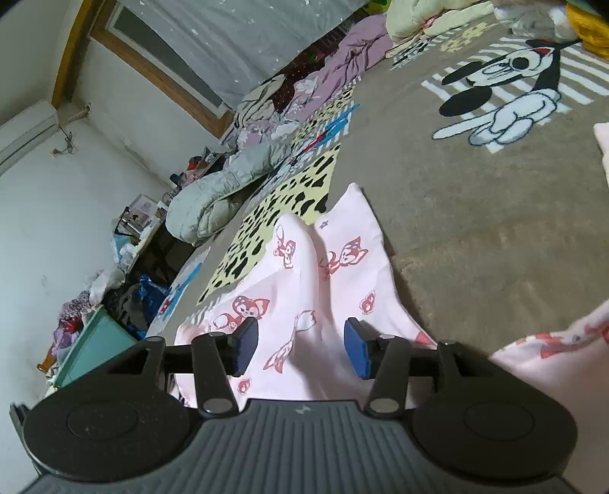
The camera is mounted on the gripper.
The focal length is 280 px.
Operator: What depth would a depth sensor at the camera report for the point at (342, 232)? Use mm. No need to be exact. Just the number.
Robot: 246
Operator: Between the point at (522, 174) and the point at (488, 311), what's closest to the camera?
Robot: point at (488, 311)
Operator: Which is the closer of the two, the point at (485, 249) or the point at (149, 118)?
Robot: point at (485, 249)
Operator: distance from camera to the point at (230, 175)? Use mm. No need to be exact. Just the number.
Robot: 814
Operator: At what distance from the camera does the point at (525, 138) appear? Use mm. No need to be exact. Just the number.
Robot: 136
